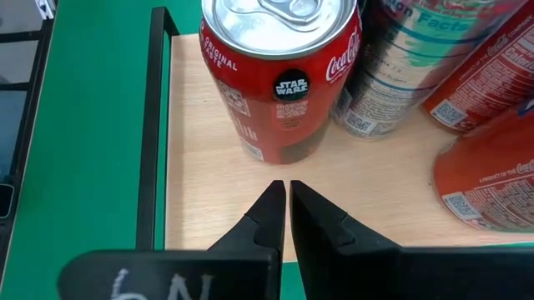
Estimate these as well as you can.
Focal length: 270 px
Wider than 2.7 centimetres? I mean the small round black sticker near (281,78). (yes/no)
no
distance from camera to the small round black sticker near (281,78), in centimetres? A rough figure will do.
9
